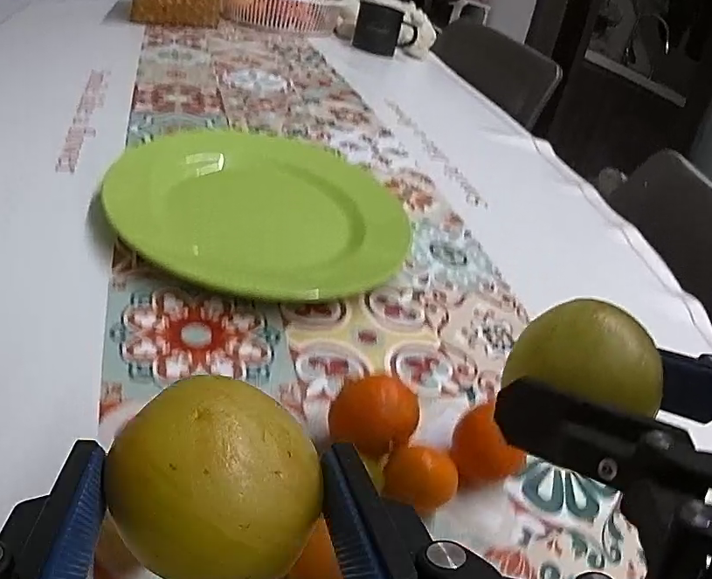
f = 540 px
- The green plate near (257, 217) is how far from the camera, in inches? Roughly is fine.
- about 15 inches
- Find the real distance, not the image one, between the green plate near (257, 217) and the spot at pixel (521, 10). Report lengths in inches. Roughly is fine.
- about 79 inches
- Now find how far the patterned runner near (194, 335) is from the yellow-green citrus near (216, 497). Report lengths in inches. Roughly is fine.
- about 8 inches
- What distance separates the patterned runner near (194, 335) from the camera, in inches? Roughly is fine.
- about 11 inches
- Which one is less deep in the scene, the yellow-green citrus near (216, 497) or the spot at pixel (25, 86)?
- the yellow-green citrus near (216, 497)
